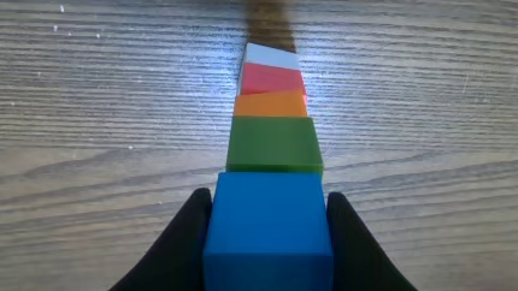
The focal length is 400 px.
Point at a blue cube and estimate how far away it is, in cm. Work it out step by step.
Position in the image: (266, 245)
Edge pixels: (207, 238), (329, 238)
Span in pixels = 329 - 207 = 122 px
Actual span ≈ 2.4 cm
Depth = focal length × actual span / span in pixels = 400 × 2.4 / 122 = 7.9 cm
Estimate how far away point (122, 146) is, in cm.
22.1
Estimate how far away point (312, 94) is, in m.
0.21
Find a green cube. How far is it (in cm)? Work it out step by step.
Position in the image: (272, 143)
Edge pixels: (229, 143), (319, 146)
Span in pixels = √((319 - 229)² + (146 - 143)²) = 90 px
Actual span ≈ 2.5 cm
Depth = focal length × actual span / span in pixels = 400 × 2.5 / 90 = 11.1 cm
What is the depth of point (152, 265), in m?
0.07
